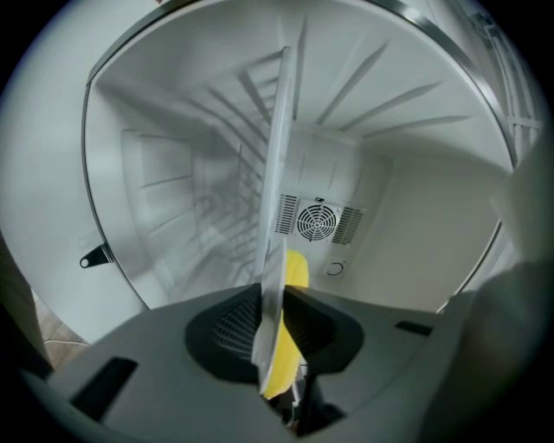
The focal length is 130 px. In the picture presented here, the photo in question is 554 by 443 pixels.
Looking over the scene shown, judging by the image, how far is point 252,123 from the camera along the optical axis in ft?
0.650

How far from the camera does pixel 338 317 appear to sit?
48mm

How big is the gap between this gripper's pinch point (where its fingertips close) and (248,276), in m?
0.239

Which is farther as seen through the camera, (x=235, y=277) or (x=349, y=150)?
(x=235, y=277)

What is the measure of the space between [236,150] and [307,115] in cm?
14.0

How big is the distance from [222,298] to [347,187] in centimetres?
26.0

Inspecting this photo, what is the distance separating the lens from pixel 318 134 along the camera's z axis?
0.640 ft

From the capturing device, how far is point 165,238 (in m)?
0.175

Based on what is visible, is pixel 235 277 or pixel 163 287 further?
pixel 235 277

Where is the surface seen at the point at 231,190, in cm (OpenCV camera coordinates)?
(-9.5, -6.4, 25.7)

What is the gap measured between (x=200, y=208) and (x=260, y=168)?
15.5cm

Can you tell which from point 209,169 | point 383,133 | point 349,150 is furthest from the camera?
point 209,169

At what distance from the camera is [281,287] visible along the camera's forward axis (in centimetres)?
9.8

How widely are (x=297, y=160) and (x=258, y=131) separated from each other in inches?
3.45

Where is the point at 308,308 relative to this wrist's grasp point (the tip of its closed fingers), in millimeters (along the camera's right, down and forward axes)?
(10, -3, -43)

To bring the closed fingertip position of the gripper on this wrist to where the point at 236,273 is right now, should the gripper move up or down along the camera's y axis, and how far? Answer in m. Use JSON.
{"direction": "down", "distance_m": 0.081}

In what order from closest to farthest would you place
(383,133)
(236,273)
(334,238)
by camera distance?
(383,133) → (334,238) → (236,273)

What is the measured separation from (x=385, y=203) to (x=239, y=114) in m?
0.317

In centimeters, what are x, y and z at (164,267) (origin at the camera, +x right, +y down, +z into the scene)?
(-19.2, 7.8, 17.3)

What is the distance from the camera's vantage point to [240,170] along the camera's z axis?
0.238m

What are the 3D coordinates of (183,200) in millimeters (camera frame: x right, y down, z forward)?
(-169, -39, 203)

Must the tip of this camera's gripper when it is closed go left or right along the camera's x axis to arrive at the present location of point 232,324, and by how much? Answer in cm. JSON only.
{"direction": "left", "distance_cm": 3.3}

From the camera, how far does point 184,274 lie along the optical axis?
0.760 ft

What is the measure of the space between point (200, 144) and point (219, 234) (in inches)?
8.13

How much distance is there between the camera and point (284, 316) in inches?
3.80

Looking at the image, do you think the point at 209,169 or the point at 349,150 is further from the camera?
the point at 209,169

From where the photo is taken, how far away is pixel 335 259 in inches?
11.92
